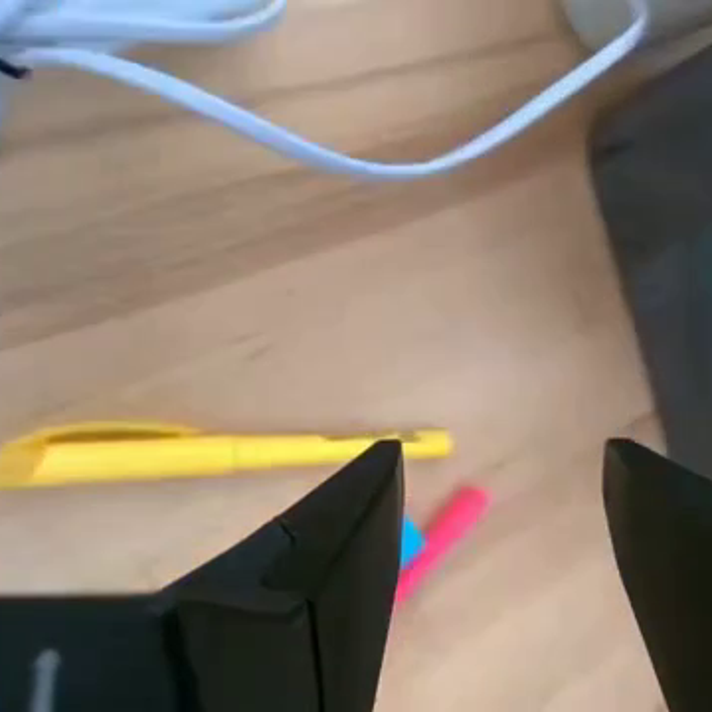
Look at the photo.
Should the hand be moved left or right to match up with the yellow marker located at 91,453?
left
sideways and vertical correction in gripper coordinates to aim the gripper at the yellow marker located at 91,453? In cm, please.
left: 10.9 / down: 2.8
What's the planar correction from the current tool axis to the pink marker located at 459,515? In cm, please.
left: 0.7 / down: 7.6
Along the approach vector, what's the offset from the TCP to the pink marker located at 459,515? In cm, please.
10.3
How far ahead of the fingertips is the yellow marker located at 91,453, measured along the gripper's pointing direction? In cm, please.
5.9
